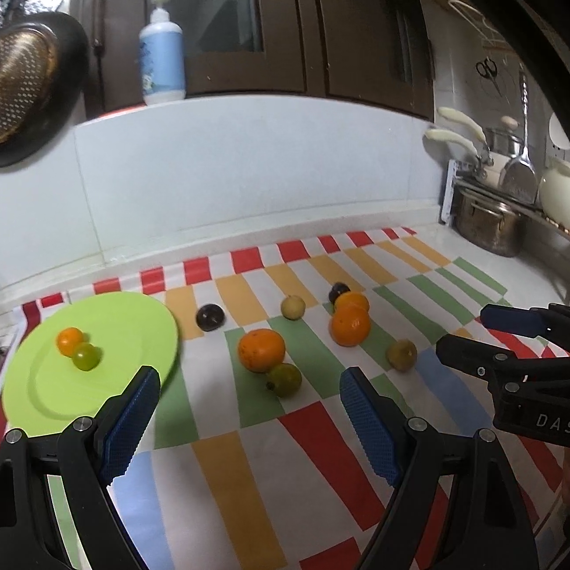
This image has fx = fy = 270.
Imagine looking back at the camera from the far side of the scene. Would the greenish round fruit at (283, 379) be on your right or left compared to the small orange fruit at (70, 341)? Left.
In a horizontally flipped copy of this photo, is the small orange fruit at (70, 341) to the left or right of the greenish round fruit at (283, 379)? Right.
